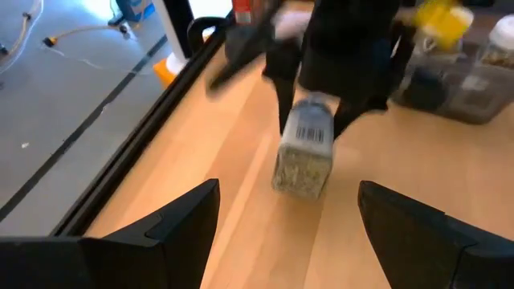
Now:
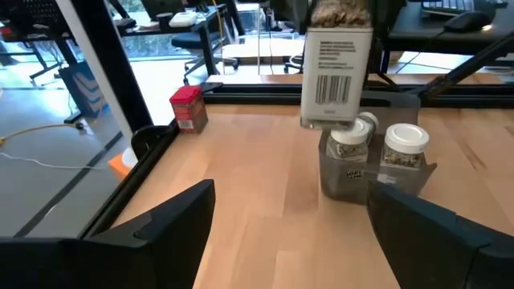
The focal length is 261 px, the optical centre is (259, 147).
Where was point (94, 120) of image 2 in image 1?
[136, 23]
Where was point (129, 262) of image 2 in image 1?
on the gripper
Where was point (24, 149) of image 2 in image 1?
[75, 50]
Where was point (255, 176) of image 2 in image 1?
hidden
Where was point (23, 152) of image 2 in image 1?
[75, 53]
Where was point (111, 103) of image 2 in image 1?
[155, 2]
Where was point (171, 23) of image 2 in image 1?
out of view
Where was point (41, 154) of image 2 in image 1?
[90, 55]
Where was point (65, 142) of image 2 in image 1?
[111, 45]
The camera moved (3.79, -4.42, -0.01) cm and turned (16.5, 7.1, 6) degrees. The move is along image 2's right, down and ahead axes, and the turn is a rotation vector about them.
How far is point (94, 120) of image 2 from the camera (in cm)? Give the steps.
Match in image 1: (136, 23)
Lens distortion: small
Without the rotation = (136, 23) rotated by (-16.5, -7.1, -6) degrees = (98, 115)
Shift in y = 115 - 120 = -5 px, too small to triangulate
Depth ≈ 248.9 cm
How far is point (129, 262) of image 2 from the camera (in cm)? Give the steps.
Match in image 1: it moves with the camera, so can't triangulate
Depth ≈ 5.1 cm
